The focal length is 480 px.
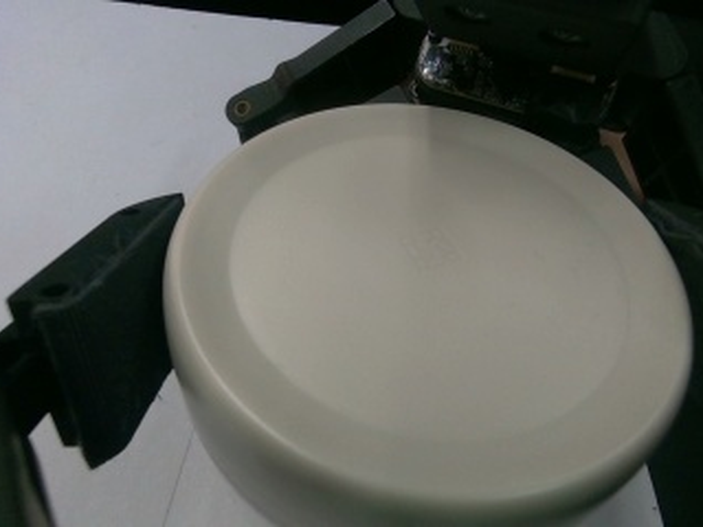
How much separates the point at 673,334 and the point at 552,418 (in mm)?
25

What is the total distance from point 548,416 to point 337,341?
2.9 centimetres

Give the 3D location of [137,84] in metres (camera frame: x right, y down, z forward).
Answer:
(-0.165, -0.138, 0.377)

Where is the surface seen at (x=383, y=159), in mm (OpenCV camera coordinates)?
(6, -19, 88)

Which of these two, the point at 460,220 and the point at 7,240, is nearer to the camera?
the point at 460,220

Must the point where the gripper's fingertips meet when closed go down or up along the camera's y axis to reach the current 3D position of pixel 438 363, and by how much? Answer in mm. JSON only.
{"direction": "down", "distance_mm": 18}

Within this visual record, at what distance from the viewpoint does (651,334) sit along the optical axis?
0.07m

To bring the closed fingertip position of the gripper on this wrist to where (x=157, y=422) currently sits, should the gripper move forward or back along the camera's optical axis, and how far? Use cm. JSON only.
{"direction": "forward", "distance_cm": 10.7}

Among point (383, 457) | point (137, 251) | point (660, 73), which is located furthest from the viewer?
point (660, 73)

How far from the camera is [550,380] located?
0.206 ft

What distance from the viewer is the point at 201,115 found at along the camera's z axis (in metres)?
0.36

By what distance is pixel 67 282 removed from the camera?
0.07 m

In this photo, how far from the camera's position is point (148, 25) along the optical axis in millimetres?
434

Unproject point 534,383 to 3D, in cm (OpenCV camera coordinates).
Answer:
(2.5, 1.6, 6.3)

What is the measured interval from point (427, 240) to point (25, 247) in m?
0.27

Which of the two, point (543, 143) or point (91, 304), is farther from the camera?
point (543, 143)

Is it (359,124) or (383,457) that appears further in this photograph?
(359,124)

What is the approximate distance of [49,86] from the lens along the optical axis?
0.37m

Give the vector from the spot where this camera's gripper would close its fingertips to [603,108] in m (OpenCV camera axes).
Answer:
(0.048, -0.032, 0.001)

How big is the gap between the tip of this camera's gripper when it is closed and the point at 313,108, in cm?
5.3

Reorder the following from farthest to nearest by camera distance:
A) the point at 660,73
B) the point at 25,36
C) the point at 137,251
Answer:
the point at 25,36 → the point at 660,73 → the point at 137,251

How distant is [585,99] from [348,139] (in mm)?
60

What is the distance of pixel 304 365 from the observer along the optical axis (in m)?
0.06

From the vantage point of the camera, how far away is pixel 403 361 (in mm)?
64

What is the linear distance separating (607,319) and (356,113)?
59mm

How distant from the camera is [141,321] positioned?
0.259 ft
